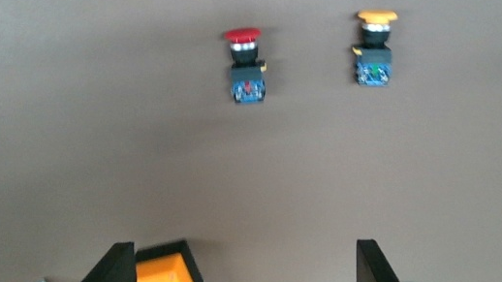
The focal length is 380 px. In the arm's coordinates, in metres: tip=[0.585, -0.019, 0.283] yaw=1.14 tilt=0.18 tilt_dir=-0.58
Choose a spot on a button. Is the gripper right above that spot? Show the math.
Button: pixel (243, 66)
Going straight down, the gripper lands at: (264, 98)
Error right in the picture ≈ -0.021 m
Error up in the picture ≈ 0.034 m
Picture right, in the arm's axes = (cos(yaw), sin(yaw)) = (cos(1.14), sin(1.14)) = (0.418, 0.909)
Picture up, in the arm's axes = (-sin(yaw), cos(yaw)) = (-0.909, 0.418)
Move = error right × picture right + error up × picture up = -0.021 × (0.418, 0.909) + 0.034 × (-0.909, 0.418) = (-0.040, -0.005) m
New position = tip + move = (0.585, -0.019) + (-0.040, -0.005) = (0.545, -0.024) m
Distance to move = √((-0.040)² + (-0.005)²) = 0.040 m
Lined up (within 0.02 m)? 0.040 ≥ 0.02, so no
